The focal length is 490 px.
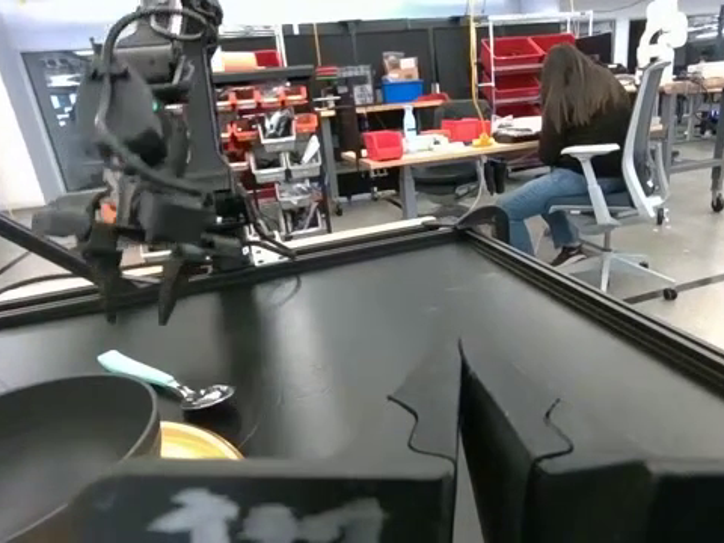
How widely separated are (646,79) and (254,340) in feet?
6.720

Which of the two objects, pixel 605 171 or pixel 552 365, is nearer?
pixel 552 365

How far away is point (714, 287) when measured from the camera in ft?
7.222

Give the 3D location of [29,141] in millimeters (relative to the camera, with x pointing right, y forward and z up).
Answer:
(-3009, 4711, 1187)

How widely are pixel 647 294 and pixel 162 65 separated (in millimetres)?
2322

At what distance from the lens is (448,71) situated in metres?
4.311

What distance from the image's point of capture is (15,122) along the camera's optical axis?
462.3cm

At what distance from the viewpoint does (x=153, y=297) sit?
0.705 meters

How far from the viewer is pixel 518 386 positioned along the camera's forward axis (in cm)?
7.6

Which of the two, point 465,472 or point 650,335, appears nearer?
point 465,472

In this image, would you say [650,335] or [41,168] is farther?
[41,168]

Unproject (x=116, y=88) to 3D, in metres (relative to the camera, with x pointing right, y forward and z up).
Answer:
(-0.205, 0.429, 0.154)

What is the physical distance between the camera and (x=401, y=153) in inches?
99.37

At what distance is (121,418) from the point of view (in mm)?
337

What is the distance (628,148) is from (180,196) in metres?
2.034

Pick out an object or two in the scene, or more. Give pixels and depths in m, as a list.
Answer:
- person (573,128): 2.015 m

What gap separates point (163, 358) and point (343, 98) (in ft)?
7.646

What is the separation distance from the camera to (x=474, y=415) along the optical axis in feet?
0.276
